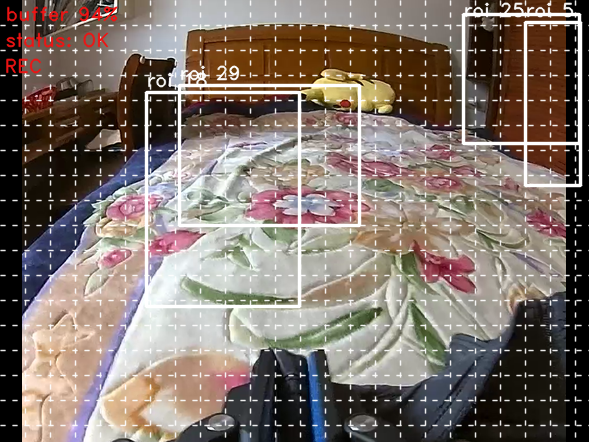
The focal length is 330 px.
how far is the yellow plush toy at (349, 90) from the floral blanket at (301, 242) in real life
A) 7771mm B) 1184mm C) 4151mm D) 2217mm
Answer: B) 1184mm
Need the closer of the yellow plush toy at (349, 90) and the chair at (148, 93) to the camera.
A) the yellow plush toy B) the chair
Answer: B) the chair
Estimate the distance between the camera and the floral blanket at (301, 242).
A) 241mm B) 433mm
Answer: B) 433mm
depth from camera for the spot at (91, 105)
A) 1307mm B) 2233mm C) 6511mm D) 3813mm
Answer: A) 1307mm
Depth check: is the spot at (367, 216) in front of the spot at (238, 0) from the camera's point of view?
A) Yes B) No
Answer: A) Yes
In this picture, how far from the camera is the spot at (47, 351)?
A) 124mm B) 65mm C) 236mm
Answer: C) 236mm
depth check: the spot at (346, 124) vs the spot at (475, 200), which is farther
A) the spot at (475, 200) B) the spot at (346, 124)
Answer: B) the spot at (346, 124)
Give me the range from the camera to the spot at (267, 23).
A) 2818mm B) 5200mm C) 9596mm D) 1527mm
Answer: D) 1527mm
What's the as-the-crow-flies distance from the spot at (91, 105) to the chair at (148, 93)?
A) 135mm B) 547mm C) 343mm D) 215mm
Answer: B) 547mm
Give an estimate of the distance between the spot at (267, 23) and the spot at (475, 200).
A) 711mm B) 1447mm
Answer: B) 1447mm
